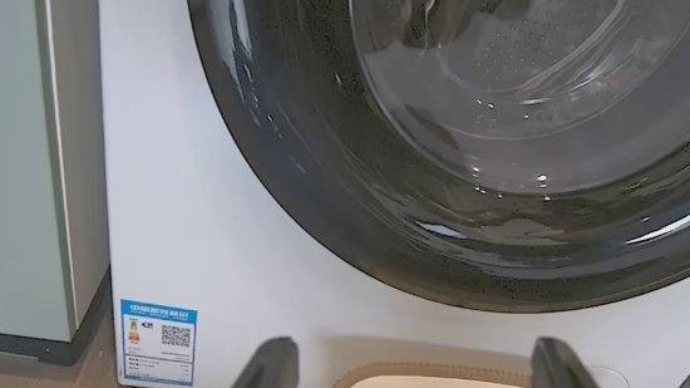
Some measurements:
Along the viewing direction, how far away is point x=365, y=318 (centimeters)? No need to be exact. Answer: I'd say 58cm.
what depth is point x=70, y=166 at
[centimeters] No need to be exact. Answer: Depth: 50cm.
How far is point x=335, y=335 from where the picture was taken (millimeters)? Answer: Somewhere near 590mm.
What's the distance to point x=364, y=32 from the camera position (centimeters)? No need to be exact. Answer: The camera is 44cm from point x=364, y=32.
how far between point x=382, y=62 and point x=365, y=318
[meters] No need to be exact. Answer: Approximately 0.24m.
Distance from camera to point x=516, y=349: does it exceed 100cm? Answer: no
